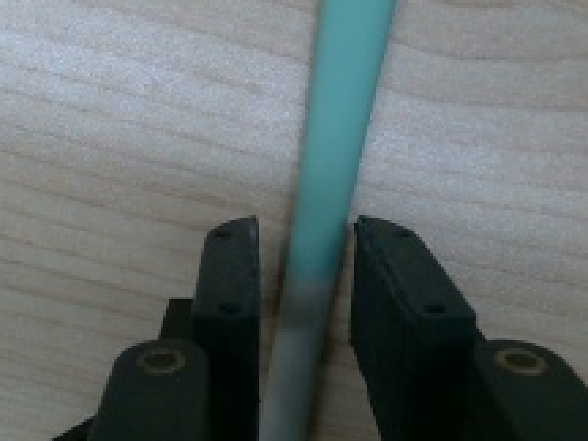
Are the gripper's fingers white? No, they're black
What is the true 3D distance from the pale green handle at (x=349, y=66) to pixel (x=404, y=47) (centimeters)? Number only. 1.4
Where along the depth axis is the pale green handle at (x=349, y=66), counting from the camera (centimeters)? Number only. 11.0
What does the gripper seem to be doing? Grasping a long, thin object
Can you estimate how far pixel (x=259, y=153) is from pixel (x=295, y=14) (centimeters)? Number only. 2.7
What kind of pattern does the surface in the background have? Wood grain
